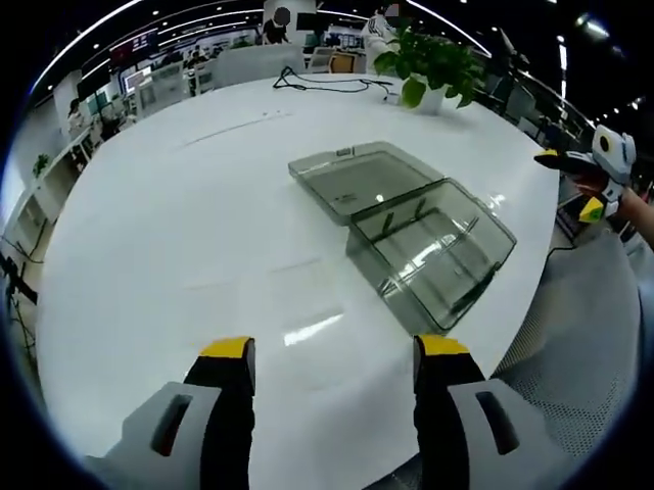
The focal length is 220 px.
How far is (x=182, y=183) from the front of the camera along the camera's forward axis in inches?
10.21

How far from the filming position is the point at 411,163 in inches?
10.62

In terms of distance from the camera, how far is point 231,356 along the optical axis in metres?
0.081

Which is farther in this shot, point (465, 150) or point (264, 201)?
point (465, 150)

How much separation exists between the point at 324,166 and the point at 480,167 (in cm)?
35.6

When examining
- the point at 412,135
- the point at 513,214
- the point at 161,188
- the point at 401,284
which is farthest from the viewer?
the point at 412,135

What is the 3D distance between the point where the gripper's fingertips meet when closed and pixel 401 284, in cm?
5.9

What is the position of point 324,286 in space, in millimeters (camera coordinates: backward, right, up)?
(-184, -7, -37)

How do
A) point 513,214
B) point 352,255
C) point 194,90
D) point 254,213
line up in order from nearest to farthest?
point 352,255, point 254,213, point 513,214, point 194,90

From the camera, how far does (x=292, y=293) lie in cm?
17.8

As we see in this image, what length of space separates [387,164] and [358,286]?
175 mm

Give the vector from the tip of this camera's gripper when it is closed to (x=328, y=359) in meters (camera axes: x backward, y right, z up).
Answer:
(-0.031, -0.007, -0.030)

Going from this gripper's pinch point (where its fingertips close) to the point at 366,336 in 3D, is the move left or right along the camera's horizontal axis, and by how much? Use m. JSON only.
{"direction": "right", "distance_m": 0.023}

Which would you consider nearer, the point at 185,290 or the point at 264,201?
the point at 185,290

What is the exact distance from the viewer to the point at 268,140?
33.9 centimetres

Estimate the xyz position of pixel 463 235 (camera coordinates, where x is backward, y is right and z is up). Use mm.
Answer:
(-233, 163, 11)

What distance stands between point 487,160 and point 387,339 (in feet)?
1.657

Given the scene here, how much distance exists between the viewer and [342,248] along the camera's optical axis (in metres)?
0.210

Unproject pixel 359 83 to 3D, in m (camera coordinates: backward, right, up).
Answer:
(-0.743, 0.116, 0.700)

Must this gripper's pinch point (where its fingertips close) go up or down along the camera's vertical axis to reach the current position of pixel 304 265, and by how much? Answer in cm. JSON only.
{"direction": "up", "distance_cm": 3.8}

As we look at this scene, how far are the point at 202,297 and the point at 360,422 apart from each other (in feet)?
0.548

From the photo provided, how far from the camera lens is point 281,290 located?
0.585 feet

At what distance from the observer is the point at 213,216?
223mm

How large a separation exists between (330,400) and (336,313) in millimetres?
72

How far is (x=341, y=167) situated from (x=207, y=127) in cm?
37.7

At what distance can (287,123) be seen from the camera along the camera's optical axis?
390 mm

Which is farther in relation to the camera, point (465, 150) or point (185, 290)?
point (465, 150)
